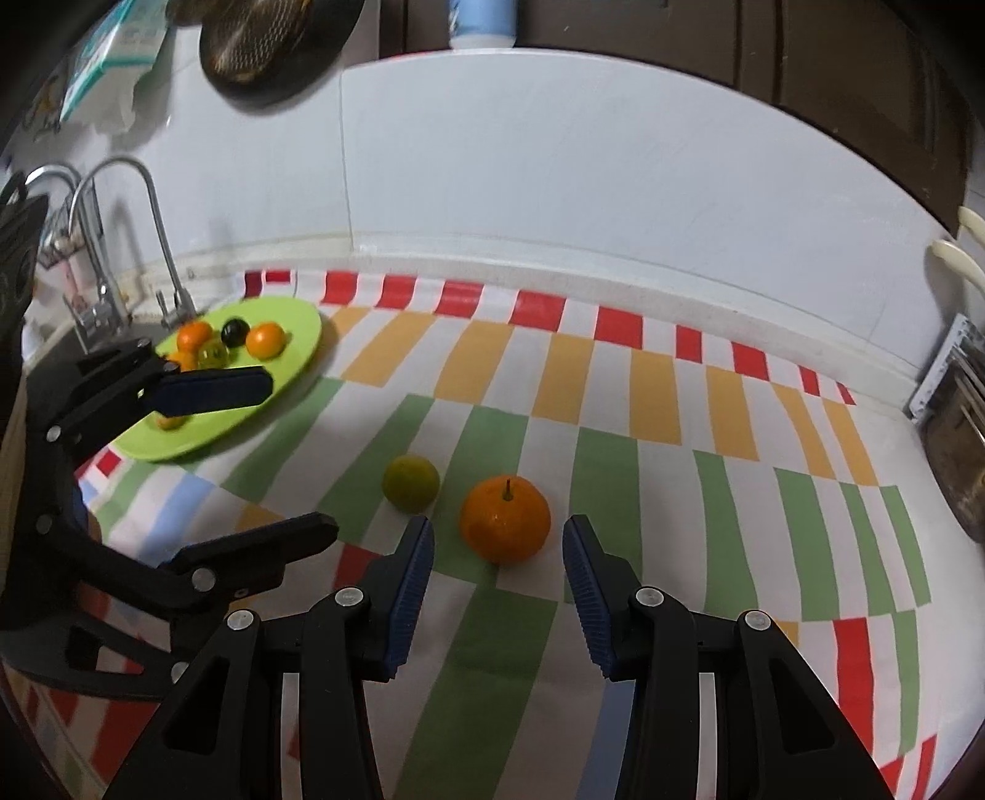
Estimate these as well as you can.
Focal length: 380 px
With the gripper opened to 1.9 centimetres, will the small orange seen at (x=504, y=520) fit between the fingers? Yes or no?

no

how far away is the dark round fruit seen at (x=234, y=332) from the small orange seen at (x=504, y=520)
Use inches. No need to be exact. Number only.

12

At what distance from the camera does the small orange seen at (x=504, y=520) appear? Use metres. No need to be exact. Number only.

0.16

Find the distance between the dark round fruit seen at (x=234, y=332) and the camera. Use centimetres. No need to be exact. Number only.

28

